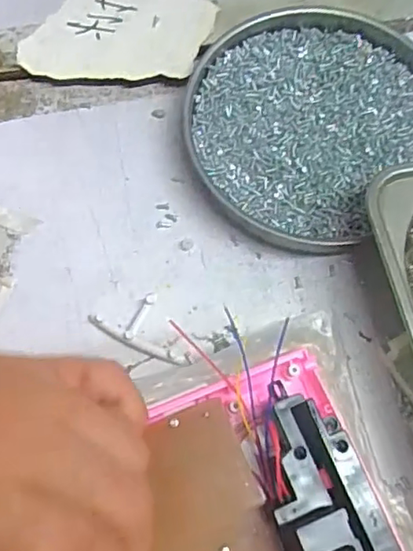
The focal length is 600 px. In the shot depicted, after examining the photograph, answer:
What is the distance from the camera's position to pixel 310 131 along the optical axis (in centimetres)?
32.6

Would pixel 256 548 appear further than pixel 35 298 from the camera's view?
No

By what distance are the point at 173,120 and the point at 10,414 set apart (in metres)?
0.20

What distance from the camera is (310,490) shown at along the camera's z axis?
22.2 cm

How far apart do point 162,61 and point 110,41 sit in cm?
3.5

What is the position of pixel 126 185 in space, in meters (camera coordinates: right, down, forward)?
(-0.043, -0.048, 0.320)

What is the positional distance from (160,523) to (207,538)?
0.02m

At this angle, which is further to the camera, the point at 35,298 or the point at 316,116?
the point at 316,116

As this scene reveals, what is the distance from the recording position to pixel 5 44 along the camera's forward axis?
33.7cm

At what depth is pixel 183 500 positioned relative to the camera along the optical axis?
0.769 ft

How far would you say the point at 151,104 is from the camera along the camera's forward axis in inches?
13.27

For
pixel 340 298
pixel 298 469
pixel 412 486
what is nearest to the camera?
pixel 298 469

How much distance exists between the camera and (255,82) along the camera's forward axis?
32.8 centimetres

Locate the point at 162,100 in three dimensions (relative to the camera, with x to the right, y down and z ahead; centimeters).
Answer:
(-2.5, -9.8, 33.7)

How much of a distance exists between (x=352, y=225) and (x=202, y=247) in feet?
0.25

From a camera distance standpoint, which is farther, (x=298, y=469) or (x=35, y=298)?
(x=35, y=298)

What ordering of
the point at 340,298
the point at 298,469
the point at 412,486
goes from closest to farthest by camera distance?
1. the point at 298,469
2. the point at 412,486
3. the point at 340,298

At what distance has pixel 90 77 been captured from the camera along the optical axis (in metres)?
0.33

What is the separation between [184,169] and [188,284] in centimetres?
6.4

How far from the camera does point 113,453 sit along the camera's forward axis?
190mm

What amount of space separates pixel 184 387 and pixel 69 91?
18.6 cm

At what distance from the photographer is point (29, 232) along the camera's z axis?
309 mm

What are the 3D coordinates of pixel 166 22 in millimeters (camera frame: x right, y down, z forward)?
(-23, -145, 344)
